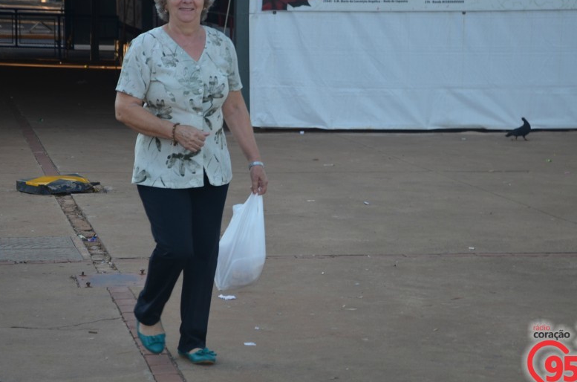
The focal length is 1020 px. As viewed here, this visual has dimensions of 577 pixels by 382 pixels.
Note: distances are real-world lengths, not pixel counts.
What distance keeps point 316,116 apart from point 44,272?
25.0ft

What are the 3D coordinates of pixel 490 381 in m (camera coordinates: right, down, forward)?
(0.90, 0.85, 4.53)

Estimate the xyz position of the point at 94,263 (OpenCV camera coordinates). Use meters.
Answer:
(-1.25, 0.47, 6.56)

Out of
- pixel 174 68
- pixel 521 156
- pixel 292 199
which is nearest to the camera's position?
pixel 174 68

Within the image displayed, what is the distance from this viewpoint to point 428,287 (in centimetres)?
613

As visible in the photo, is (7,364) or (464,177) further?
(464,177)

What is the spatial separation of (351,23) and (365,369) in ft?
30.2

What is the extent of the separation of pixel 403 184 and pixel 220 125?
5.35 meters

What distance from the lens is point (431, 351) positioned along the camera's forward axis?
4.94 metres

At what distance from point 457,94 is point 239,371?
9676 millimetres

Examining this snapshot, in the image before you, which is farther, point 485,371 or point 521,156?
point 521,156

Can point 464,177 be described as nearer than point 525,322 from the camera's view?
No

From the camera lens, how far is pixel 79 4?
30791 millimetres

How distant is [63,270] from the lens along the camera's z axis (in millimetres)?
6339

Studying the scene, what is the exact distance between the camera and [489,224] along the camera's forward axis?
803 centimetres

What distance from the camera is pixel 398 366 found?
4.70m

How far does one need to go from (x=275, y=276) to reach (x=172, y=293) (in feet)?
2.37

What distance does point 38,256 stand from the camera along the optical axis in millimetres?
6693

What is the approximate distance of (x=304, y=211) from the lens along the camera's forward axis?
27.6 feet

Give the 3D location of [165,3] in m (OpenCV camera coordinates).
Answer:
(-0.54, -0.82, 4.46)

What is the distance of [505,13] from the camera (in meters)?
13.6

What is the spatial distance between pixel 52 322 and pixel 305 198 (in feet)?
13.1

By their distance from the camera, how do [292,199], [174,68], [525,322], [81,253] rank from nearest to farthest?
[174,68]
[525,322]
[81,253]
[292,199]
